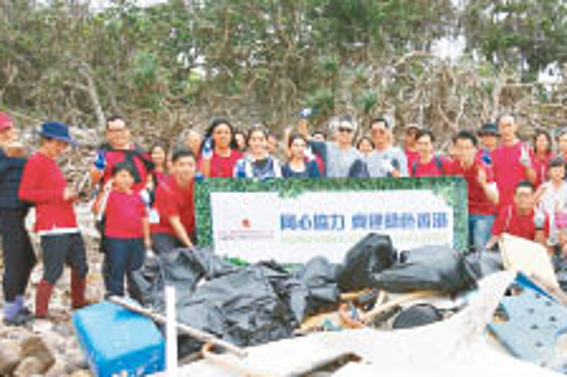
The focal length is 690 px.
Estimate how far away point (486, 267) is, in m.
3.960
